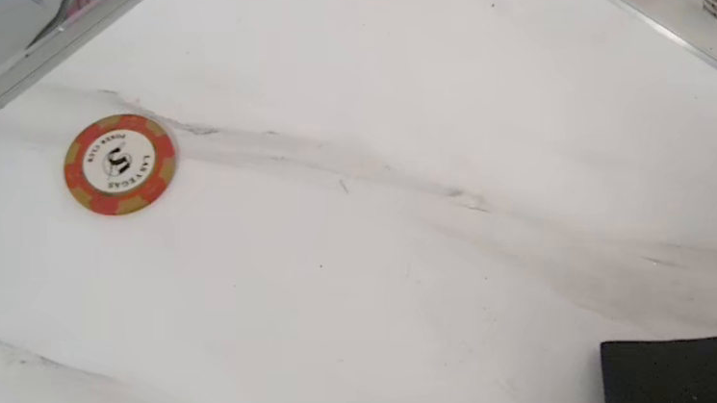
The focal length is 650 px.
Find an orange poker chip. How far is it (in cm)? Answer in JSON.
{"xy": [119, 163], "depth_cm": 24.2}
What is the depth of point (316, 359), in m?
0.218
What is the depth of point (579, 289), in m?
0.234
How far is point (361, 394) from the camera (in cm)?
21.4
